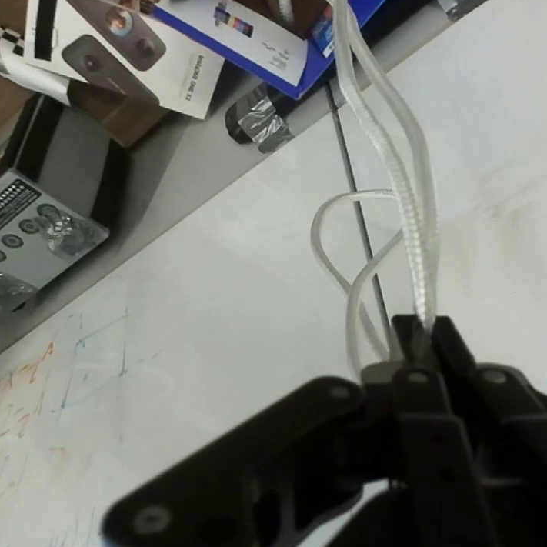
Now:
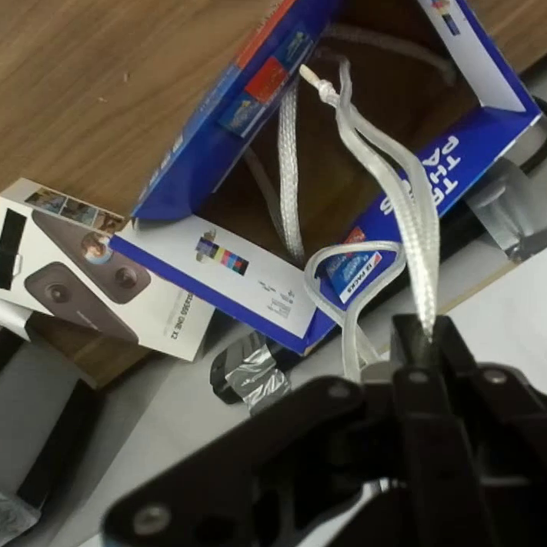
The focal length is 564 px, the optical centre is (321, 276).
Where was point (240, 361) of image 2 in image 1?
[248, 110]
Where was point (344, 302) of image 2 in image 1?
[326, 57]
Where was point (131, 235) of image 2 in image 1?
[164, 4]
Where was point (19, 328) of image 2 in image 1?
[61, 95]
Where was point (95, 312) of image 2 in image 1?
[122, 79]
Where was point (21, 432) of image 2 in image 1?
[82, 176]
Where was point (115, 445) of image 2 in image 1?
[152, 187]
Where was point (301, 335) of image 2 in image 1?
[295, 83]
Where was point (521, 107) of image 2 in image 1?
out of view
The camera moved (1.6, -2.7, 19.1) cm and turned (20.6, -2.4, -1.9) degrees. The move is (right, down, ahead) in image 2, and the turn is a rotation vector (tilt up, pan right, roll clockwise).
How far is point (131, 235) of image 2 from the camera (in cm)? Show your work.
Same point in image 1: (164, 4)
Lens distortion: small
With the camera's turn undone = (164, 4) rotated by (-20.6, 2.4, 1.9) degrees = (208, 223)
Shift in x = 208 - 131 = 77 px
Pixels from centre = 208 - 321 = -113 px
Depth = (focal length * move right - pixels from centre * move ahead) / shift = (564 * 1.6 - (-113) * 19.1) / 77 = (902.4 - (-2158.3)) / 77 = 3060.7 / 77 = 39.7 cm
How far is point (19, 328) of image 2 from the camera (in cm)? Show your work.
Same point in image 1: (61, 95)
Lens distortion: small
With the camera's turn undone = (61, 95) rotated by (-20.6, 2.4, 1.9) degrees = (103, 297)
Shift in x = 103 - 19 = 84 px
Pixels from centre = 103 - 321 = -218 px
Depth = (focal length * move right - pixels from centre * move ahead) / shift = (564 * 1.6 - (-218) * 19.1) / 84 = (902.4 - (-4163.8)) / 84 = 5066.2 / 84 = 60.3 cm
